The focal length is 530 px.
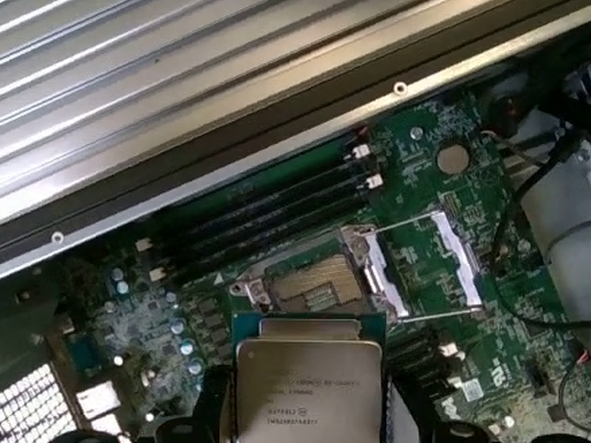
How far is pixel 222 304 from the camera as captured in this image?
0.34 metres

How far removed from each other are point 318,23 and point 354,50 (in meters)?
0.03

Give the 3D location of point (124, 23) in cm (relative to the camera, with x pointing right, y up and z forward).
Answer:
(-11.8, 13.7, 36.1)

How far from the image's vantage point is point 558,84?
35.1 centimetres

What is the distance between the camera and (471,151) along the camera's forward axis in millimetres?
346

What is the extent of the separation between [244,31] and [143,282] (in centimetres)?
18.3

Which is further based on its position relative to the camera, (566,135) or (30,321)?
(566,135)

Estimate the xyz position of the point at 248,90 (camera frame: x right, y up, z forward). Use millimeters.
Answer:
(-33, 90, 364)

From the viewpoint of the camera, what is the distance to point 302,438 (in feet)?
0.46

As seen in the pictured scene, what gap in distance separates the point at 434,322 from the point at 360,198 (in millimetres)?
94

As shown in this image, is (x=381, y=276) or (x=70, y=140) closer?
(x=381, y=276)

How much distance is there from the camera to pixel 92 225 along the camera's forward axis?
0.19m

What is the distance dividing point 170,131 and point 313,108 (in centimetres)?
19.6

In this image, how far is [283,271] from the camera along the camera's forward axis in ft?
1.12

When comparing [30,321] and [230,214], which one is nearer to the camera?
[30,321]

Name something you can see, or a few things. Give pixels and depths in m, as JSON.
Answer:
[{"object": "open cpu socket", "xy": [318, 290], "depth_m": 0.342}]

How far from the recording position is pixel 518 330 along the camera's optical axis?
34.9 cm

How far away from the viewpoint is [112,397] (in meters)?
0.31
